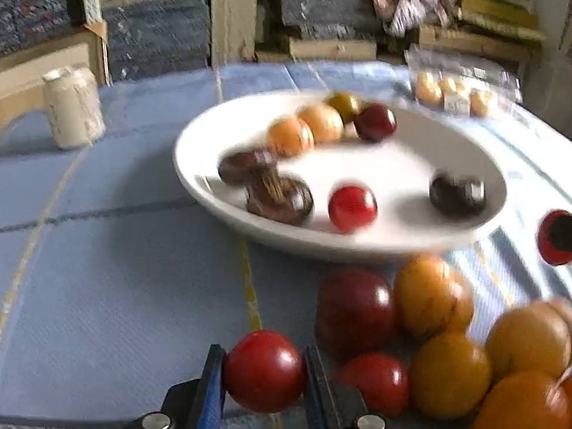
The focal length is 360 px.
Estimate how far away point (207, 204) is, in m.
0.194
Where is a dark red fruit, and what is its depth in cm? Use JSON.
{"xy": [354, 321], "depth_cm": 14.4}
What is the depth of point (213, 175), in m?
0.258
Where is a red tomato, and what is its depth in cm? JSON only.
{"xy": [263, 371], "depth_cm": 10.5}
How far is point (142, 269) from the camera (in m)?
0.208
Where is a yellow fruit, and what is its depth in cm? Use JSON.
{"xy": [451, 371], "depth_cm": 12.2}
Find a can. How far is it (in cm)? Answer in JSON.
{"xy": [70, 88], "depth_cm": 30.2}
